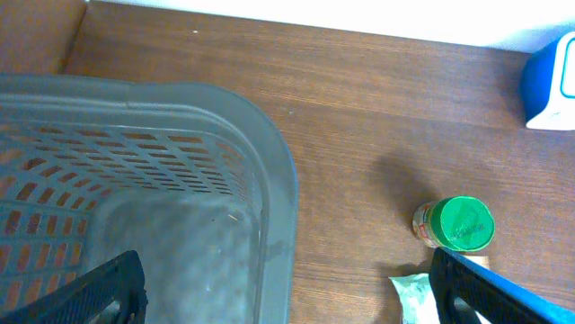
**Question:** Along the approach direction, how far must the gripper still advance to reach the grey basket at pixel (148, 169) in centimeters? Use a full sentence.
**Answer:** Counting only the direction the gripper points, the grey basket is ahead of the jaw tips by 21.0 cm.

**Question:** Is the grey basket left or right of the gripper, and by how much in centimeters? Use a full sentence.
**Answer:** The side offset from the fingertips to the grey basket works out to 15.2 cm left.

